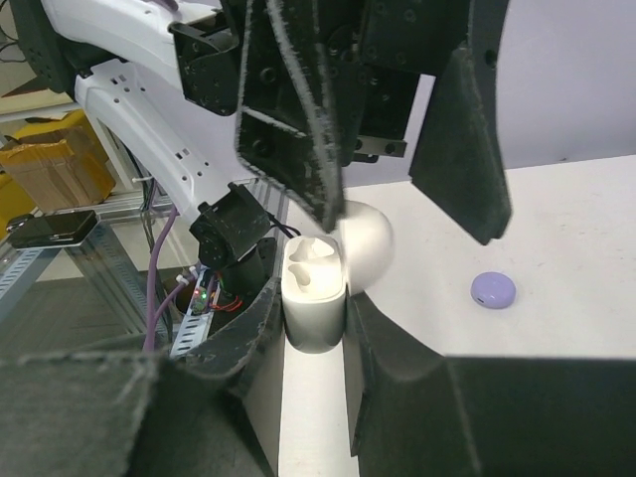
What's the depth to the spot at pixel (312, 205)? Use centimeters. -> Roughly 13.4 centimeters
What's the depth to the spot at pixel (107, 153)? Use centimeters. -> Roughly 80.5 centimeters
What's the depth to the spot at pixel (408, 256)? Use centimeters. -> Roughly 54.6 centimeters
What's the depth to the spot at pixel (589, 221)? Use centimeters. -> Roughly 54.7 centimeters
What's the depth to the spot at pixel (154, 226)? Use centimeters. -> Roughly 78.1 centimeters
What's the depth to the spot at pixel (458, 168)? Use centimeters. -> Roughly 16.2 centimeters
